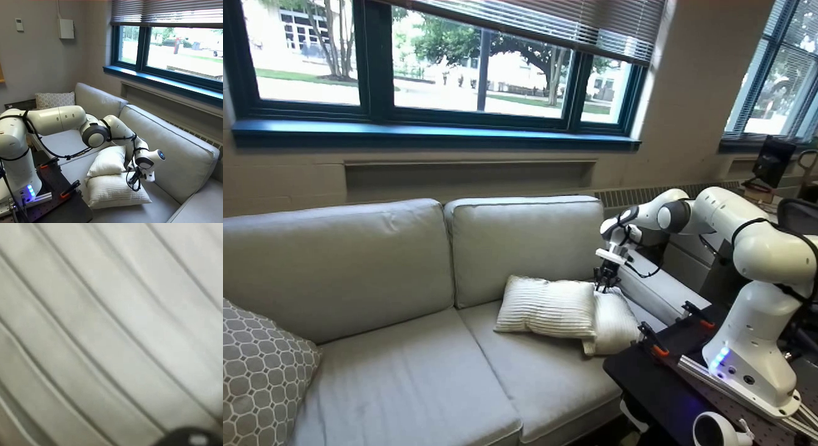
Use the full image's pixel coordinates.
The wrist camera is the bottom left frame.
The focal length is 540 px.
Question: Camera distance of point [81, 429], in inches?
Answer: It's about 6.6 inches away.

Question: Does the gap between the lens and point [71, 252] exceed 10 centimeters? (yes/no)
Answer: Yes

